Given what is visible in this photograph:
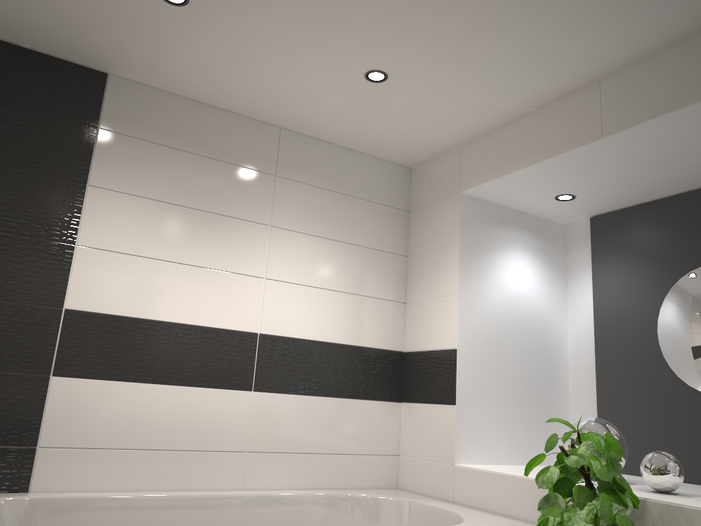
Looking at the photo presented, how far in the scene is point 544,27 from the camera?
231 cm

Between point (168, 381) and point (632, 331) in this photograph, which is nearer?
point (168, 381)

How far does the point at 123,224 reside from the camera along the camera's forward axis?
277 centimetres

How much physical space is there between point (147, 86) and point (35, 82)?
49cm

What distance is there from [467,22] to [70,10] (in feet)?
5.14

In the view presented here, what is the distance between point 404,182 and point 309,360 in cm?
125

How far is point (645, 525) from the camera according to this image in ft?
6.86

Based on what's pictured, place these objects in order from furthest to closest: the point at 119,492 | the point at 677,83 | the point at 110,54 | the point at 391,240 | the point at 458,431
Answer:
the point at 391,240
the point at 458,431
the point at 110,54
the point at 119,492
the point at 677,83

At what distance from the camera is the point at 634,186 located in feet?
10.0

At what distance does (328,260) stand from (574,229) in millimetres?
1518

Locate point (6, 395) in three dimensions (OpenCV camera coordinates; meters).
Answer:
(-1.37, 0.60, 2.41)

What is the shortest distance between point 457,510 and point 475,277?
1.16 metres

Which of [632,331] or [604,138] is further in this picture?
[632,331]

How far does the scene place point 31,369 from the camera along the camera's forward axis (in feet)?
8.11

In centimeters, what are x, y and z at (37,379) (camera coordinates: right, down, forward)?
(-128, 55, 248)

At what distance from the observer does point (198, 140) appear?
120 inches

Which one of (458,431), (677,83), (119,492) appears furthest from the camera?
(458,431)

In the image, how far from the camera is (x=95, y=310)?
2.64m

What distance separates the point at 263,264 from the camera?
310cm

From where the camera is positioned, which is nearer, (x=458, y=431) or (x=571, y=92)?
(x=571, y=92)

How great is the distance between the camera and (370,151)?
140 inches

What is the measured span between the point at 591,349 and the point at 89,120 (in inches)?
112

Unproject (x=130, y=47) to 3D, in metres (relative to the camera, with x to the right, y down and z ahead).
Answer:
(-0.96, -0.85, 2.64)
